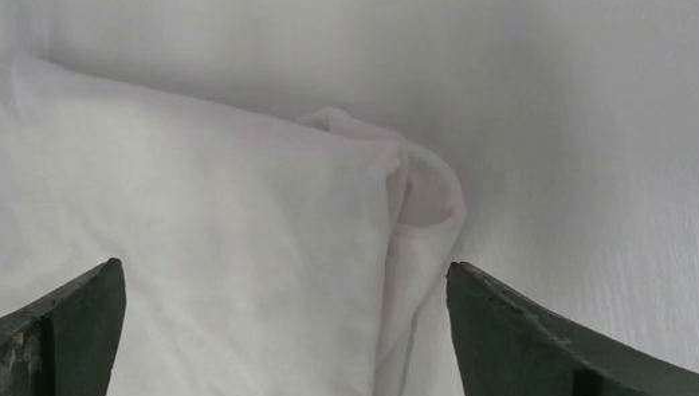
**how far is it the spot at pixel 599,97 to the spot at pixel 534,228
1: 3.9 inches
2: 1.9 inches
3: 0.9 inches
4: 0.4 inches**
2

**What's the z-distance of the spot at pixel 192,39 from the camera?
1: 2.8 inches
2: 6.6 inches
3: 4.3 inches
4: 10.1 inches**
4

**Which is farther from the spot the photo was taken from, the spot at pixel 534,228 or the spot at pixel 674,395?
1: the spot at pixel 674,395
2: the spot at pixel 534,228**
2

